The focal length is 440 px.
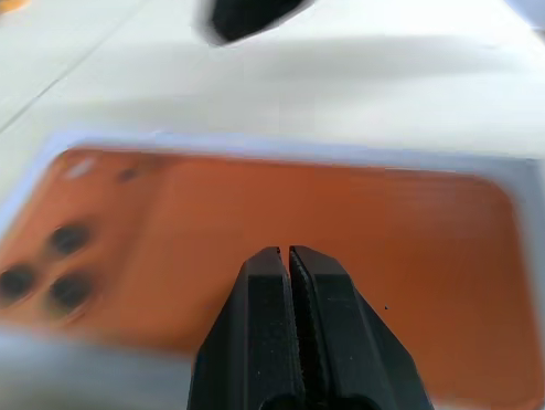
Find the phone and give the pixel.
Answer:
(277, 221)

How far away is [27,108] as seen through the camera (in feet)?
0.907

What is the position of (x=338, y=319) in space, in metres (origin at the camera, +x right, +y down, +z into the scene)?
(0.010, 0.018, 0.068)

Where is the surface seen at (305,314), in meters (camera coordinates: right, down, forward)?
(0.005, 0.018, 0.073)

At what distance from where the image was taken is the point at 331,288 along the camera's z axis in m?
0.074

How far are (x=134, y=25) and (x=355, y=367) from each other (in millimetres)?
421

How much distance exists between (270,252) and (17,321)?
100mm

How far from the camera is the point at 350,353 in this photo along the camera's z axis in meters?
0.063

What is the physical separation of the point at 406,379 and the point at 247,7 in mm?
113

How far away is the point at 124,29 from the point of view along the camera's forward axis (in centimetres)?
39.9

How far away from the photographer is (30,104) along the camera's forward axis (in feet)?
0.921

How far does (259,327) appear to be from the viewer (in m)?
0.066

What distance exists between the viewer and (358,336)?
0.066m

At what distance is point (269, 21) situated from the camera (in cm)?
14.1
